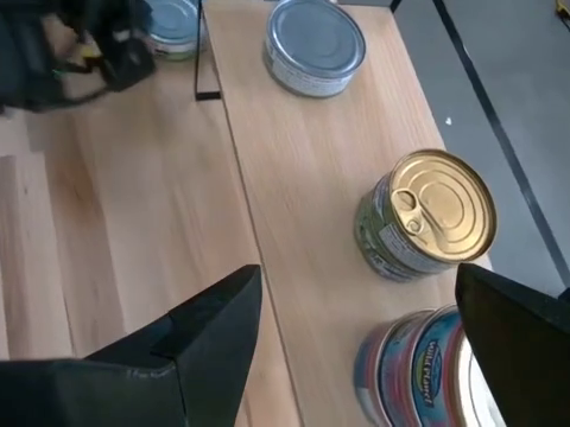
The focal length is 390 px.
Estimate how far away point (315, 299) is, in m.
0.278
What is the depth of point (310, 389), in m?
0.256
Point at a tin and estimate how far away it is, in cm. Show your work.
Pixel: (314, 52)
Edges: (264, 48), (365, 48)
Size in the image = 365 - 264 = 101 px
Actual size ≈ 8.6 cm
Distance from the camera = focal length × actual size / size in the image = 390 × 8.6 / 101 = 33.2 cm
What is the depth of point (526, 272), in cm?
163.9
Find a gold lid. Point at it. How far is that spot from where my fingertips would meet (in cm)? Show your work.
Where the fingertips would meet: pixel (365, 278), depth ≈ 10.9 cm
Gold lid: pixel (443, 206), depth ≈ 26.4 cm
Forward = object depth - fingertip depth = 26.4 - 10.9 = 15.5 cm
Right of the fingertips ≈ 6.9 cm
Down from the fingertips ≈ -2.3 cm
Total distance = √(forward² + right² + down²) = √(15.5² + 6.9² + (-2.3)²) = 17.1 cm
